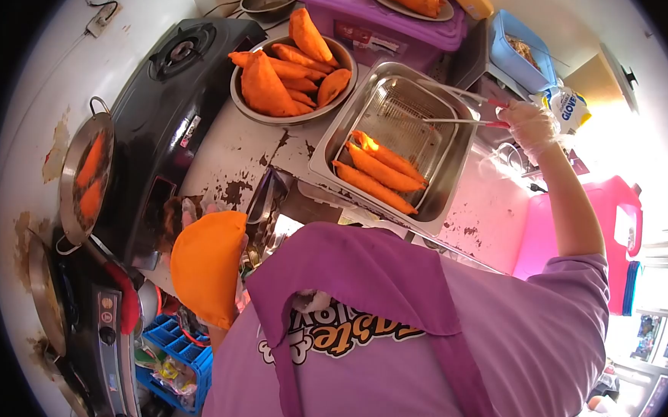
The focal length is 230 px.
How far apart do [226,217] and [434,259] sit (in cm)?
27.5

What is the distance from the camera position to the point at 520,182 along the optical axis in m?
0.547

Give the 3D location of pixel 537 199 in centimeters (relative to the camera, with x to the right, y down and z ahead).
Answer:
(60.9, -3.9, 50.6)

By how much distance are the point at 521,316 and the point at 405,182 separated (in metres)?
0.318

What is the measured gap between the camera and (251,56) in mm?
365

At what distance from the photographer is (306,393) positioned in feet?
0.441

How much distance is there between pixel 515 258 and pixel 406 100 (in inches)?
22.17

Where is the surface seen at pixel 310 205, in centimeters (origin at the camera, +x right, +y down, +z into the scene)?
(-8.1, -1.2, 79.7)

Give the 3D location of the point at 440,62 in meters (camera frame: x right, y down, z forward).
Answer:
(0.334, -0.481, 0.590)

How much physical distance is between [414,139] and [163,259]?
1.965 ft

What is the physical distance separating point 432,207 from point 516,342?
1.229ft

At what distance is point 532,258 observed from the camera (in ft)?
1.532

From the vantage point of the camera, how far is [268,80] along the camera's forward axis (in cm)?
36.8

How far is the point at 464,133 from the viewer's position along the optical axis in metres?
0.459

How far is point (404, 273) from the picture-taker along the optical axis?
0.668ft

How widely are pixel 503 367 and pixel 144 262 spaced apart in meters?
0.661

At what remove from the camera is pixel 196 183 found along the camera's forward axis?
51.1cm

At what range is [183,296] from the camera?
0.271 meters
